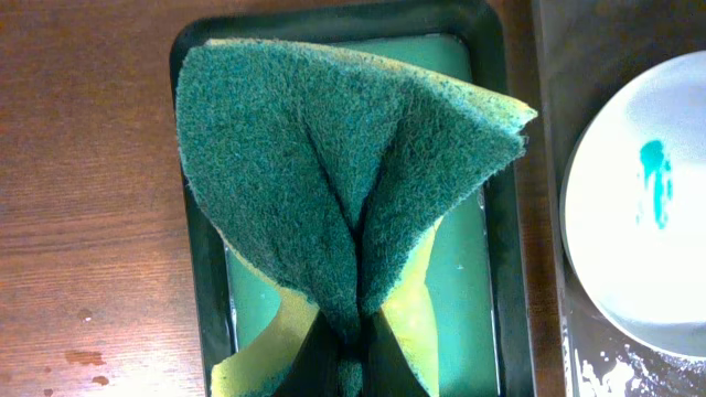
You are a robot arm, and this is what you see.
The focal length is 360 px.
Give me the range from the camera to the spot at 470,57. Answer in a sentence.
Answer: From the viewpoint of this photo, the spot at 470,57 is 236 mm away.
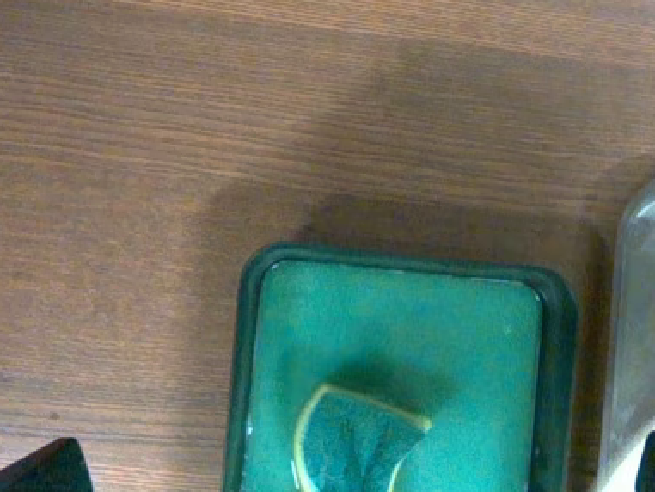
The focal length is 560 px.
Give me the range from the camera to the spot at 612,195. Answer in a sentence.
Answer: From the viewpoint of this photo, the spot at 612,195 is 352 mm away.
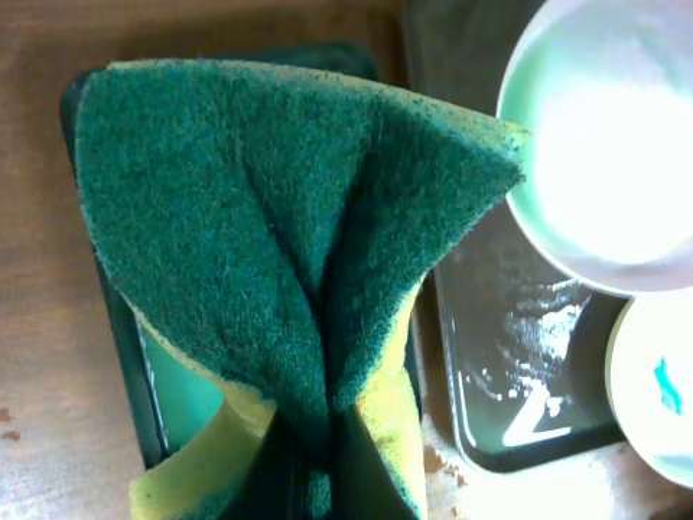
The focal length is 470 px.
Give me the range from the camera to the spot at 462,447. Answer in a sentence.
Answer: From the viewpoint of this photo, the spot at 462,447 is 378 mm away.
